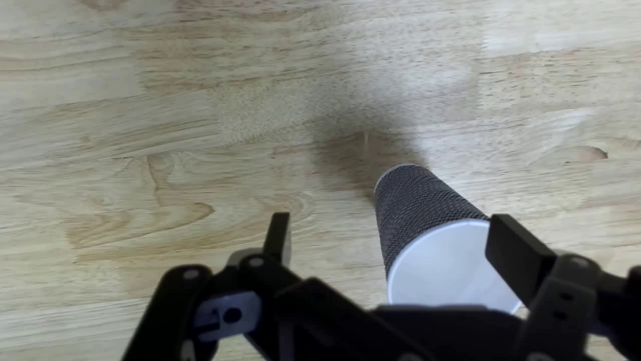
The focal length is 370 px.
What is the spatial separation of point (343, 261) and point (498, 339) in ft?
0.965

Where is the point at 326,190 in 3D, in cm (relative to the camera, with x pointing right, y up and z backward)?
(0.3, -0.8, -34.4)

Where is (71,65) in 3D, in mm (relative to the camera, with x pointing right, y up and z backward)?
(-200, 93, -293)

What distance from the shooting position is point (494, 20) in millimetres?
292

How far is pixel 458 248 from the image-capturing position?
0.947ft

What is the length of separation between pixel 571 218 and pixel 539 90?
141mm

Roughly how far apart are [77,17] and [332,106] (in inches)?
8.13

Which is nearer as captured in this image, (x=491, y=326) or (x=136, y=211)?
(x=491, y=326)

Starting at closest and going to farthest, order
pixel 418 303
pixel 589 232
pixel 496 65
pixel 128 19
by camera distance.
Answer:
pixel 418 303, pixel 128 19, pixel 496 65, pixel 589 232

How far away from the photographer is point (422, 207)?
23.8 cm

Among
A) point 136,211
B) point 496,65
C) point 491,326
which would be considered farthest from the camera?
point 136,211

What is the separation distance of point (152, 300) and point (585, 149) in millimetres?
380

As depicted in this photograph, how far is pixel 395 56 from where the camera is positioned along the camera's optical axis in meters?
0.300

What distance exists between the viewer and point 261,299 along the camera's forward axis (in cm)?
10.8

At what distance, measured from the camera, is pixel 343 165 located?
33.5cm

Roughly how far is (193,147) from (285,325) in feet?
0.848

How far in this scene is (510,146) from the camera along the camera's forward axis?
1.097 ft

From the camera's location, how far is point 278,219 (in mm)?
146

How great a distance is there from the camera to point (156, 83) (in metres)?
0.300

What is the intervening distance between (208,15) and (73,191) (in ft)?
0.660

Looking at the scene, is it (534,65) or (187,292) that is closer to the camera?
(187,292)

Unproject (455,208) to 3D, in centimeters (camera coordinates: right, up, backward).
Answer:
(8.1, -1.6, -22.5)

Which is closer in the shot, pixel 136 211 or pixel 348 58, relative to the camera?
pixel 348 58
